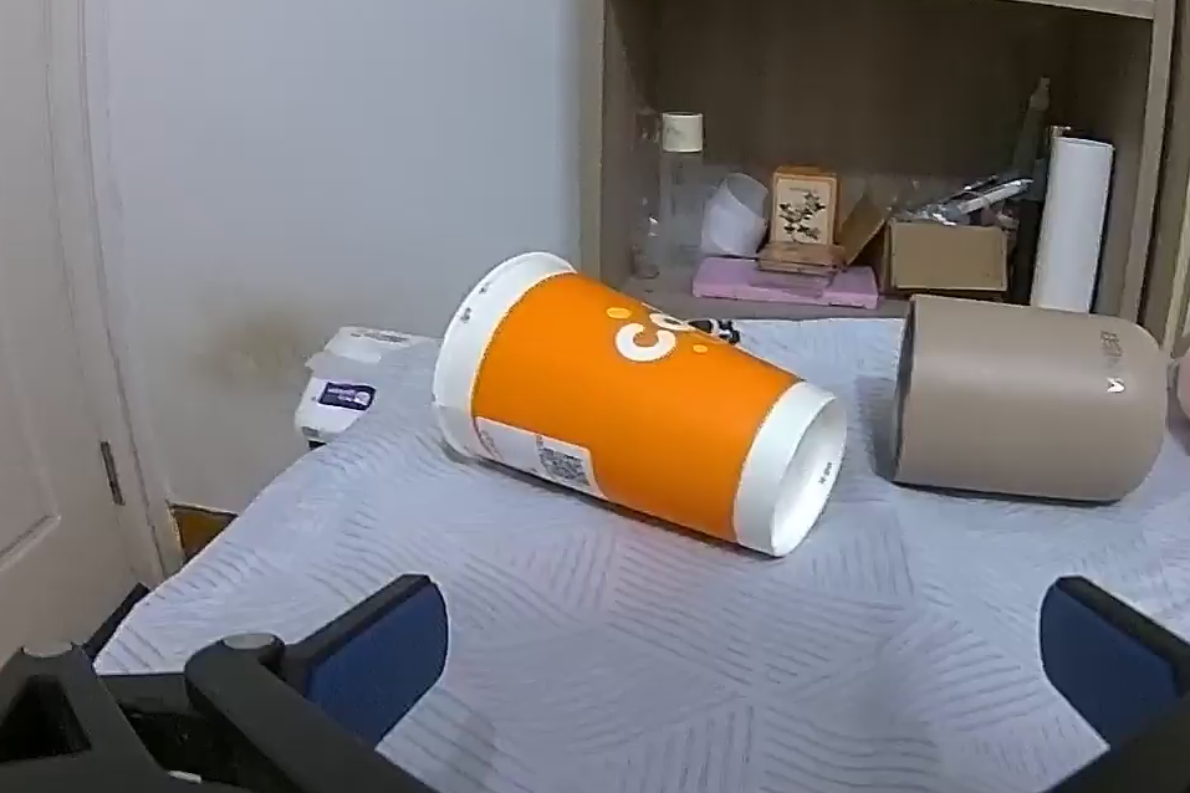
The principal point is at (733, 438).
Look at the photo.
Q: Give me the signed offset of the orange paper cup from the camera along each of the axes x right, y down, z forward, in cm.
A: (-6.2, 0.4, 32.4)
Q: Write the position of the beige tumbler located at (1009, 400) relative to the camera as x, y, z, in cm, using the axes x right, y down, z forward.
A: (10.3, 1.2, 33.8)
